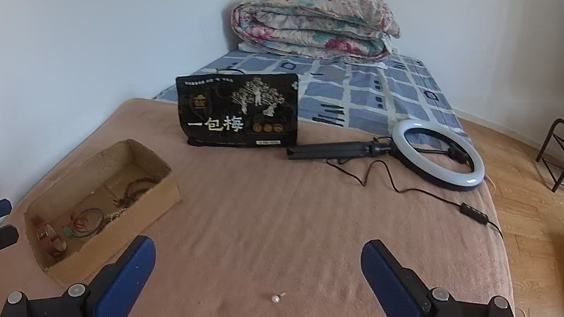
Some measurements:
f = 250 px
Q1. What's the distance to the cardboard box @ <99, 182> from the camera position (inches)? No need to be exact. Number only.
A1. 17

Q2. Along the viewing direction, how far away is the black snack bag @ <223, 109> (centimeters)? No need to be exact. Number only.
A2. 48

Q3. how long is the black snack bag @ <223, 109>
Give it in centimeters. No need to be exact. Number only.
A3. 23

